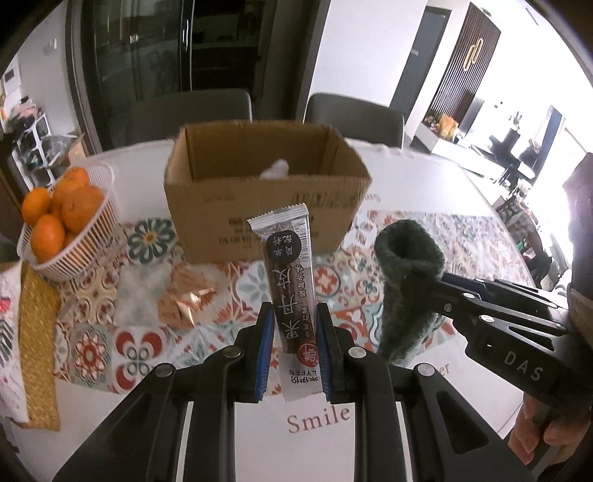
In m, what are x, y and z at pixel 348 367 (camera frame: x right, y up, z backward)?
(0.020, -0.042, -0.074)

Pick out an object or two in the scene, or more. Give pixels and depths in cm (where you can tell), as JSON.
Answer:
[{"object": "open cardboard box", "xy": [267, 193], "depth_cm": 23.0}, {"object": "patterned tile cloth", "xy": [463, 237], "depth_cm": 46.6}, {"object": "sock", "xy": [404, 281], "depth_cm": 13.0}, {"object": "long snack packet", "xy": [291, 274], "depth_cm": 11.4}, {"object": "yellow woven mat", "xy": [35, 333]}, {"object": "copper foil wrapper", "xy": [185, 301], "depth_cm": 25.3}]

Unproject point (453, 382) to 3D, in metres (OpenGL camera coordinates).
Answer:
(0.267, -0.218, -0.265)

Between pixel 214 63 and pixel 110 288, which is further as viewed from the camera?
pixel 214 63

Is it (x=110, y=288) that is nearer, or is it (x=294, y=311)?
(x=294, y=311)

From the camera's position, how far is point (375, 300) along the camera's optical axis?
33.3cm

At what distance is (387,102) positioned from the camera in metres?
1.236

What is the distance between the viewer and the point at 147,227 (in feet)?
1.107

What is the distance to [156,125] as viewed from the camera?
1.520 ft

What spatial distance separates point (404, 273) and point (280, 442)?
0.801 feet

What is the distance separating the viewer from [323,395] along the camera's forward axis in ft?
0.805

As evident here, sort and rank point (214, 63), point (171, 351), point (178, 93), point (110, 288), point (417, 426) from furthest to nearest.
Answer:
point (214, 63) > point (178, 93) > point (110, 288) > point (171, 351) > point (417, 426)

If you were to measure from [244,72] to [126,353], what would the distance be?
3231 millimetres

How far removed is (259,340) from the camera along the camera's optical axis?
0.291 feet

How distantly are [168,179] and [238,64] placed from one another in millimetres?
3085

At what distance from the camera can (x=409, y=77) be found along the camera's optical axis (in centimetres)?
207.7

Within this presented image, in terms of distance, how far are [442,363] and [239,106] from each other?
0.718 m

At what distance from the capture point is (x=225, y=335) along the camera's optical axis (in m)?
0.271
